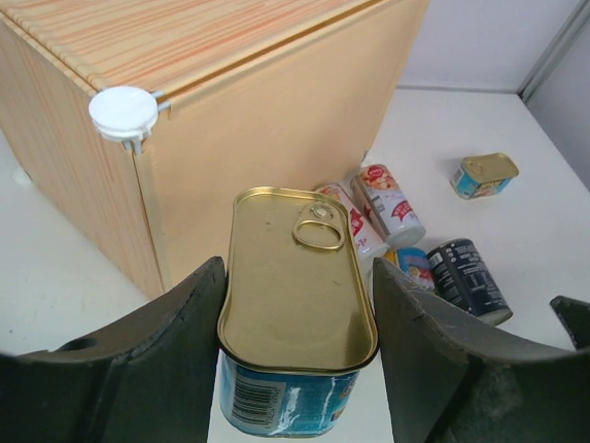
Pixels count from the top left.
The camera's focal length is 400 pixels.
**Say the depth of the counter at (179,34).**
Depth: 28.7 cm.

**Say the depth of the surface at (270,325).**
Depth: 12.9 cm.

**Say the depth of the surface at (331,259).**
Depth: 15.7 cm.

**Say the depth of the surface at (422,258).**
Depth: 51.5 cm.

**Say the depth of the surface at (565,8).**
Depth: 78.3 cm.

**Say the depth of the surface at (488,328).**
Depth: 8.4 cm.

